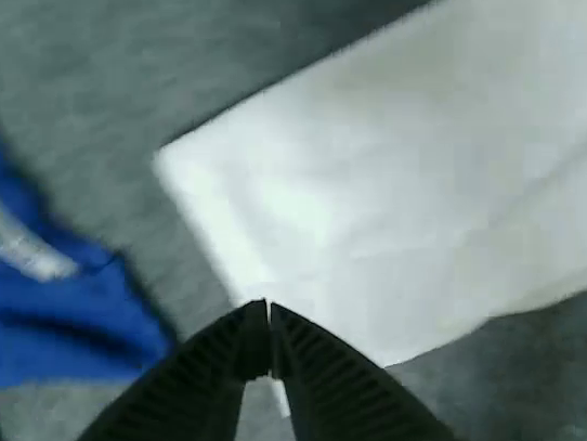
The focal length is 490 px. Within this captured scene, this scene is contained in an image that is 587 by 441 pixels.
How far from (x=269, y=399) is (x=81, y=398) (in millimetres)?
103

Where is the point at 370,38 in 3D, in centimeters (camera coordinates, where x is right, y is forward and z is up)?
(3.4, 21.9, 8.1)

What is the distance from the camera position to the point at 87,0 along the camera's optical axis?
227mm

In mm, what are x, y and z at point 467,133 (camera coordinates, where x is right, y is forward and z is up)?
(79, 223, 39)

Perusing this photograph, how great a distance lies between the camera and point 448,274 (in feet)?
0.775

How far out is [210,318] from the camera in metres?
0.250

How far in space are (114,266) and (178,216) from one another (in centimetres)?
3.9

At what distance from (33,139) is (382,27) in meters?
0.174

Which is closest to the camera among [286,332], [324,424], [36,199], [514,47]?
[324,424]

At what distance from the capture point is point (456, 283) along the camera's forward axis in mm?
237

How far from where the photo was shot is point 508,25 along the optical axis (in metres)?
0.213

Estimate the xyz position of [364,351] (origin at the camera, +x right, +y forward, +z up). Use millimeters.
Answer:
(36, 246, -66)

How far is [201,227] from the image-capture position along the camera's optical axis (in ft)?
0.793

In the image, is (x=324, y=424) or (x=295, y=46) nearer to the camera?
(x=324, y=424)

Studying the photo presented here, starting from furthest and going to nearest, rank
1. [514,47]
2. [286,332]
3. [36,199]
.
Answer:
[36,199], [514,47], [286,332]

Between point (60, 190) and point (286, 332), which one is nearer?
point (286, 332)

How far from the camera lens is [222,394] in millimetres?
95

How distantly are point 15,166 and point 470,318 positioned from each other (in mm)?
236

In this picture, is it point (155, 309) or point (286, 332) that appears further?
point (155, 309)

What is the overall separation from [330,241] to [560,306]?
0.114 m

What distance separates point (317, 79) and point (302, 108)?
15 millimetres

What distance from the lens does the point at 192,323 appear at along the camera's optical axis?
25.1 cm

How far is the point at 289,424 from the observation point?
25.5 cm
